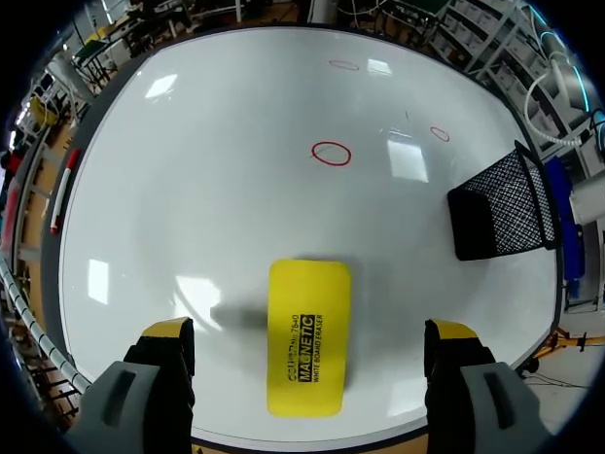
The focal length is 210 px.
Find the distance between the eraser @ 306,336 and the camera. 4.2 inches
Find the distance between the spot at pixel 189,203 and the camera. 5.9 inches
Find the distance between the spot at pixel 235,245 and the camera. 5.7 inches
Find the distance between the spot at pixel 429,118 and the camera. 7.6 inches
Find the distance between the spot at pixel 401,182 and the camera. 6.5 inches
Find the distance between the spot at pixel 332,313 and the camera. 4.4 inches
